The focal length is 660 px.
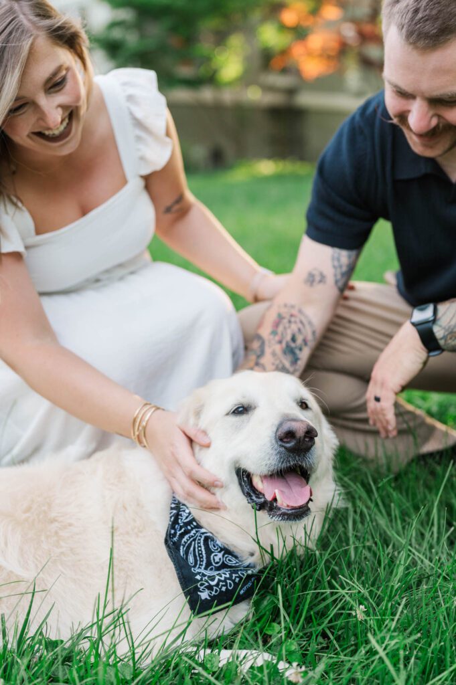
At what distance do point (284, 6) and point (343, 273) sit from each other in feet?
42.7

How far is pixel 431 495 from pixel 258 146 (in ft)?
56.6

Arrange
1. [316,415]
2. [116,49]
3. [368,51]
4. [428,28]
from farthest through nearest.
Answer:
[116,49], [368,51], [316,415], [428,28]

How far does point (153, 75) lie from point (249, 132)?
1613 cm

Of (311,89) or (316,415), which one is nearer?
(316,415)

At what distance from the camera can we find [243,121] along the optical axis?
18266mm

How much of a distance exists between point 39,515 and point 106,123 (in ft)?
5.55

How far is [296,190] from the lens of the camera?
10656 millimetres

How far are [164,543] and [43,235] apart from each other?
134 centimetres

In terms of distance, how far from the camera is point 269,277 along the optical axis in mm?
3211

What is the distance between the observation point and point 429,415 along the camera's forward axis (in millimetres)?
3551

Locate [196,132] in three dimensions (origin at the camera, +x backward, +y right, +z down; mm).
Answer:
(-18188, -863, -5772)

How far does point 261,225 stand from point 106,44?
33.1ft

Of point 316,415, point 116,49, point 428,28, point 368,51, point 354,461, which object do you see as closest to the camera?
point 428,28

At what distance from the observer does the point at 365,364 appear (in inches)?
121

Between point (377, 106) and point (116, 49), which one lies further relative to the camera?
point (116, 49)

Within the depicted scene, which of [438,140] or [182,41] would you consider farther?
[182,41]

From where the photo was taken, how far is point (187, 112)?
17.9 m

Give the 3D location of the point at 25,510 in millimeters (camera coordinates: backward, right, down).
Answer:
(-2102, -643, 531)

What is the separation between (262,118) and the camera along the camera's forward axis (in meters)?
18.4

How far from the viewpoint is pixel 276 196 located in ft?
33.2

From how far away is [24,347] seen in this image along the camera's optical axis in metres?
2.42

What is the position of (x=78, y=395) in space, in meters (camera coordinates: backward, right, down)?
(-2.38, -0.54, 0.19)
